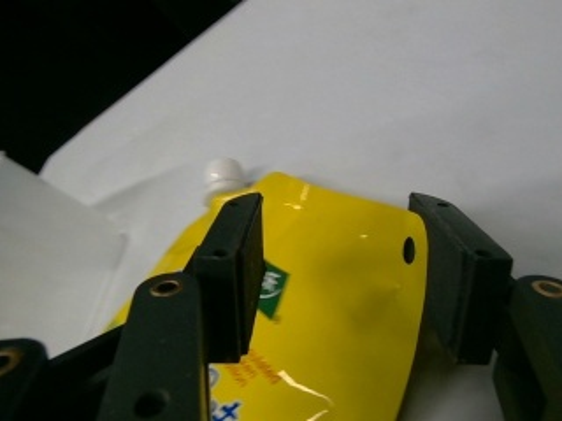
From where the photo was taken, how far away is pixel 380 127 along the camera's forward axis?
0.537 feet

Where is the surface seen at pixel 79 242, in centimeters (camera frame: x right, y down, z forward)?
(-13.2, 2.2, 25.9)

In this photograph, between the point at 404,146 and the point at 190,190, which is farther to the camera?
the point at 190,190

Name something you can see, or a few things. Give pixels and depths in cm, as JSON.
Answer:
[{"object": "yellow pouch", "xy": [334, 307], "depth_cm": 10.9}, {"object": "cap", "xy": [222, 172], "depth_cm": 20.1}, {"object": "tub", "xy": [20, 255], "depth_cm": 23.1}]

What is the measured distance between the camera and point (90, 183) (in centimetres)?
41.9

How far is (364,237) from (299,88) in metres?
0.14

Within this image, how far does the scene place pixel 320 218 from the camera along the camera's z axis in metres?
0.14

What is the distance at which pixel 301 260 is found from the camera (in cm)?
13.7

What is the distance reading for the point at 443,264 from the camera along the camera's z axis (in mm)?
80

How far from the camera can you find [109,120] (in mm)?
507

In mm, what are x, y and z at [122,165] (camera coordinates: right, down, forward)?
(-152, -43, 375)

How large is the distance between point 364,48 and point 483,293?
0.17 meters

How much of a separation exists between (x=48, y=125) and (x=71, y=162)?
939 millimetres

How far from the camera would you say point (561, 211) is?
0.329 feet

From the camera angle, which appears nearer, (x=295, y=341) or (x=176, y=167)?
(x=295, y=341)

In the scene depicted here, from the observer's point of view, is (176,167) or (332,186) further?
(176,167)

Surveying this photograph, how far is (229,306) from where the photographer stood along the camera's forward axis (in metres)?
0.08
